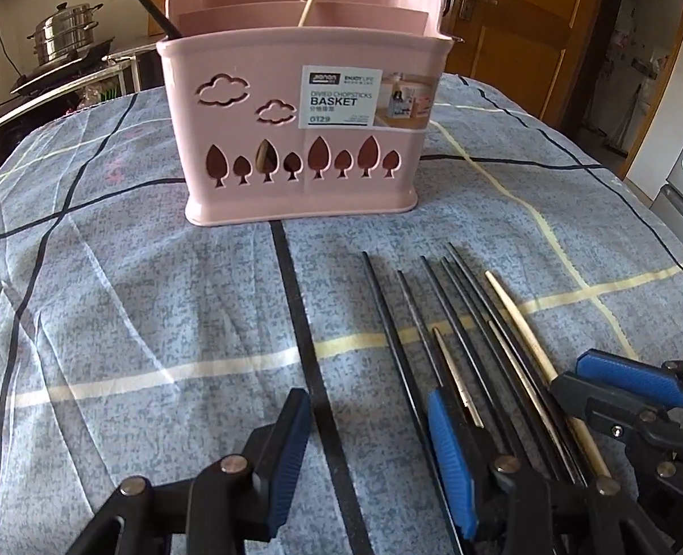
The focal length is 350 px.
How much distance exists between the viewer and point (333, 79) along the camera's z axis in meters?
0.150

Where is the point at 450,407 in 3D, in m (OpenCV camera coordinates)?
(0.034, 0.040, 0.100)

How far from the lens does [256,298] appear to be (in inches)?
6.22

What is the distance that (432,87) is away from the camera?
0.159m

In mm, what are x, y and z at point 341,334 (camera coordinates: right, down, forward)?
(0, 24, 146)

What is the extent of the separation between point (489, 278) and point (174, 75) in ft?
0.630

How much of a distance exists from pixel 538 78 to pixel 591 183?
150.0 centimetres

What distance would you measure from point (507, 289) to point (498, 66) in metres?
1.528

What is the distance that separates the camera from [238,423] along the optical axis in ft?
0.382

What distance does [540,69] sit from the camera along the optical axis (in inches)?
49.33

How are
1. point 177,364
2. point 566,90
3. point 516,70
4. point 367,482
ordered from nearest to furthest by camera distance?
point 367,482 → point 177,364 → point 516,70 → point 566,90

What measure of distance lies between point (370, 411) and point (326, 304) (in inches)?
2.11

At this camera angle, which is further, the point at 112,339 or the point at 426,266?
the point at 426,266

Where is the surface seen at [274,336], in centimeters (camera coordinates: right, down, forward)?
(-2.8, 2.4, 14.5)

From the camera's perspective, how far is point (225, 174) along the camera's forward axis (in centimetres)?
18.2

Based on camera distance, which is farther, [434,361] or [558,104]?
[558,104]

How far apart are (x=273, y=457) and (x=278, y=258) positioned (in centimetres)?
11.3

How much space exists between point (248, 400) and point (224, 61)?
0.148 metres

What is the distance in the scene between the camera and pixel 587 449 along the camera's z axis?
4.30 inches

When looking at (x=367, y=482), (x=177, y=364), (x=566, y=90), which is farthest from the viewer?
(x=566, y=90)

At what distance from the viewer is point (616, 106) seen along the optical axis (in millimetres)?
2444

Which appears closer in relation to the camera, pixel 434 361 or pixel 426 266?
pixel 434 361

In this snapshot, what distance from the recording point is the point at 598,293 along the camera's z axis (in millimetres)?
175
